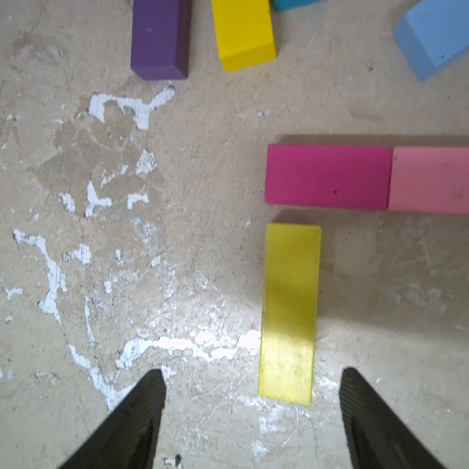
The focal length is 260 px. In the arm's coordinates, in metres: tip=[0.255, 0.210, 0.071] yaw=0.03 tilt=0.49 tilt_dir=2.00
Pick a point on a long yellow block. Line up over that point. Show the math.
Long yellow block: at (290, 313)
Where the gripper would land: (268, 332)
Offset right in the image ≈ 0.012 m
Offset up in the image ≈ 0.011 m
Image right, in the arm's axes = (cos(yaw), sin(yaw)) = (cos(0.03), sin(0.03)) = (1.000, 0.030)
Image up, in the arm's axes = (-sin(yaw), cos(yaw)) = (-0.030, 1.000)
Move = offset right * image right + offset up * image up = 0.012 * (1.000, 0.030) + 0.011 * (-0.030, 1.000) = (0.012, 0.011) m
Goal = tip + move = (0.255, 0.210) + (0.012, 0.011) = (0.267, 0.221) m
Length of the move = sqrt(0.012^2 + 0.011^2) = 0.016 m
Lined up already (within 0.02 m)? 0.016 < 0.02, so yes
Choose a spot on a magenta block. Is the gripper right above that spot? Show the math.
Magenta block: at (328, 176)
Where the gripper would land: (268, 332)
Offset right in the image ≈ 0.030 m
Offset up in the image ≈ 0.077 m
Image right, in the arm's axes = (cos(yaw), sin(yaw)) = (cos(0.03), sin(0.03)) = (1.000, 0.030)
Image up, in the arm's axes = (-sin(yaw), cos(yaw)) = (-0.030, 1.000)
Move = offset right * image right + offset up * image up = 0.030 * (1.000, 0.030) + 0.077 * (-0.030, 1.000) = (0.028, 0.078) m
Goal = tip + move = (0.255, 0.210) + (0.028, 0.078) = (0.283, 0.288) m
Length of the move = sqrt(0.028^2 + 0.078^2) = 0.083 m
Lined up (within 0.02 m)? 0.083 >= 0.02, so no
